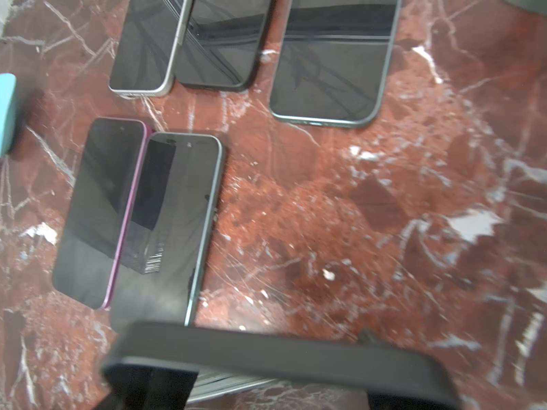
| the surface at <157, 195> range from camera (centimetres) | 18 |
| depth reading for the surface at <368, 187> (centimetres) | 14 |
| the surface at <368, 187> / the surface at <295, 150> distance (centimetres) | 5 |
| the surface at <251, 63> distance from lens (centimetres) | 17 |
